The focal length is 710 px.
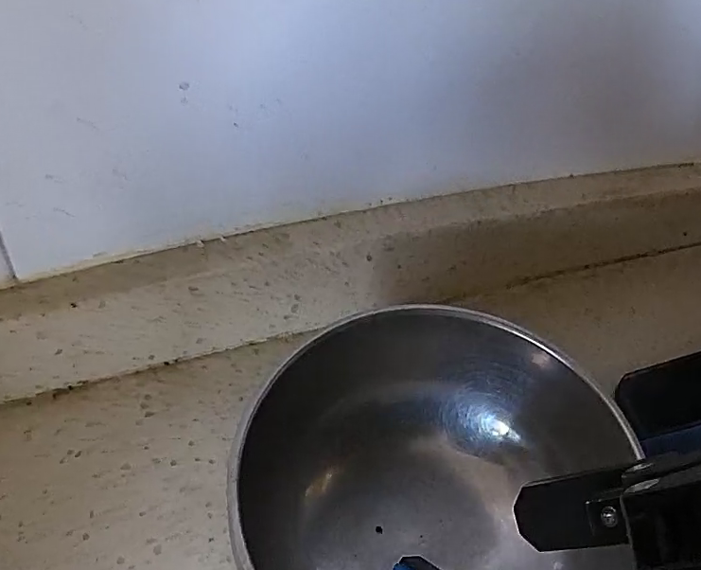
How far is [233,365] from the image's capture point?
0.252 m

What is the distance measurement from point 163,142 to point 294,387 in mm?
80

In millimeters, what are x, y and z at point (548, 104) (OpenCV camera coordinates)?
(74, -67, 249)

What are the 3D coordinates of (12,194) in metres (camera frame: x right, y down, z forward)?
(-0.096, -0.029, 0.188)

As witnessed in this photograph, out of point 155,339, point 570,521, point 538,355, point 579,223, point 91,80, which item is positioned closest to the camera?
point 570,521

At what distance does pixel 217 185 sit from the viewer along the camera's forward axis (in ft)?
0.719

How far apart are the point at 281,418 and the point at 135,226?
81 millimetres

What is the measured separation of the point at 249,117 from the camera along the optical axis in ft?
0.674

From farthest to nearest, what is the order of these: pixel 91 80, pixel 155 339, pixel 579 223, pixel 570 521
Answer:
1. pixel 579 223
2. pixel 155 339
3. pixel 91 80
4. pixel 570 521

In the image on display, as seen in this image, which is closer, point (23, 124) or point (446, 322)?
point (23, 124)

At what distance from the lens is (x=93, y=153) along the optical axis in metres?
0.191

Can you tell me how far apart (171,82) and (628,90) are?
0.176 meters

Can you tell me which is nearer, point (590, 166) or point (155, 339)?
point (155, 339)

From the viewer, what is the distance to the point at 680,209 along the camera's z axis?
308 millimetres

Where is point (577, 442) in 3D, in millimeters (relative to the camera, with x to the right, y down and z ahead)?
(66, 42, 193)

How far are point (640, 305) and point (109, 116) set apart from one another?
233mm

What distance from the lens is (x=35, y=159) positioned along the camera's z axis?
0.603 ft

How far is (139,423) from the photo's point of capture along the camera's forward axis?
230mm

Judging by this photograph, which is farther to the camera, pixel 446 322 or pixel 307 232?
pixel 307 232

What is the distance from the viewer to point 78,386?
0.775ft

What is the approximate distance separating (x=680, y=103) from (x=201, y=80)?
206mm

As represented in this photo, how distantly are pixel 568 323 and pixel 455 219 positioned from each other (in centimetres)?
7.0

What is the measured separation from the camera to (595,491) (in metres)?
0.125
